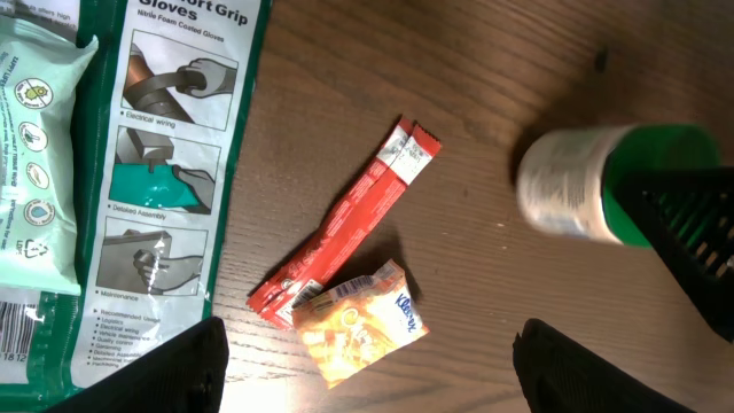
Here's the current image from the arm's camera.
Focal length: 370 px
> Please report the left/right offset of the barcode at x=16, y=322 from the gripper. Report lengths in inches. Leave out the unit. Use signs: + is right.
-7.2
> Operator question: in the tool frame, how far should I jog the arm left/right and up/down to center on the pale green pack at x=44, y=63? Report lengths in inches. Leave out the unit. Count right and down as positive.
(-5.4, -2.3)
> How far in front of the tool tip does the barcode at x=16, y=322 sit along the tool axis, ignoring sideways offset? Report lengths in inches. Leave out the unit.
2.9
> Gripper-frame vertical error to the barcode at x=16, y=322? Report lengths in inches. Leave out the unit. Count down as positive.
2.6
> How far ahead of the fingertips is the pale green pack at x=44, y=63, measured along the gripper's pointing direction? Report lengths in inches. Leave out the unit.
3.8
